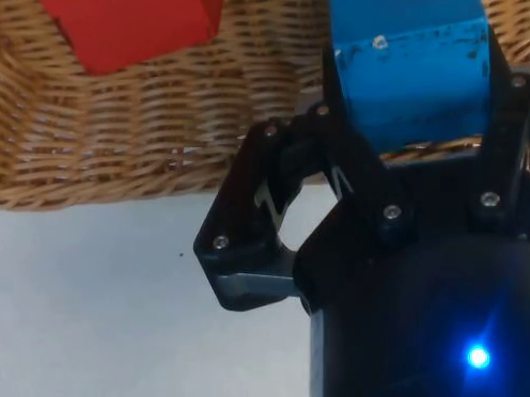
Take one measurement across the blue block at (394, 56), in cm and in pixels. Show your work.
True size ≈ 4.3 cm
Edge pixels: (338, 67), (488, 38)
Size in pixels = √((488 − 338)² + (67 − 38)²) = 153 px
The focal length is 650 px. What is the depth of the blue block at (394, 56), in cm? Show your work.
Distance = focal length × true size / size in pixels = 650 × 4.3 / 153 = 18.3 cm
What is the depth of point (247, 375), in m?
0.47
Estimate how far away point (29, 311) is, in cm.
41.6
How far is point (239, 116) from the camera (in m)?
0.29
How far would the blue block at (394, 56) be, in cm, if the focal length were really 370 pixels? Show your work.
Distance = focal length × true size / size in pixels = 370 × 4.3 / 153 = 10.4 cm
